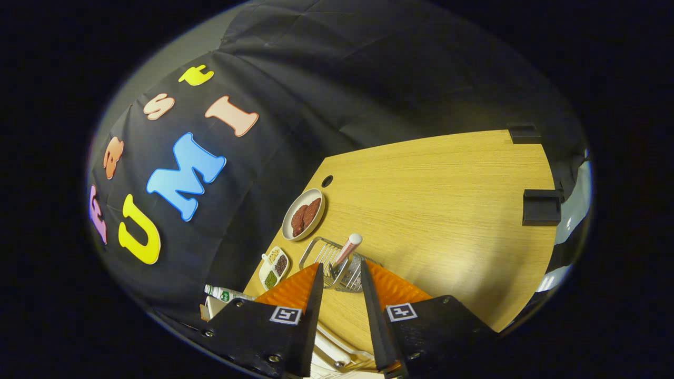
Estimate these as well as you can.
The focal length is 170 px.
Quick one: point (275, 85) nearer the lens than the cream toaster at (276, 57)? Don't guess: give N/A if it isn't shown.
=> N/A
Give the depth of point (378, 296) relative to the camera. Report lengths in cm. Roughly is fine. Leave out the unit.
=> 8
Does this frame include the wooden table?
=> Yes.
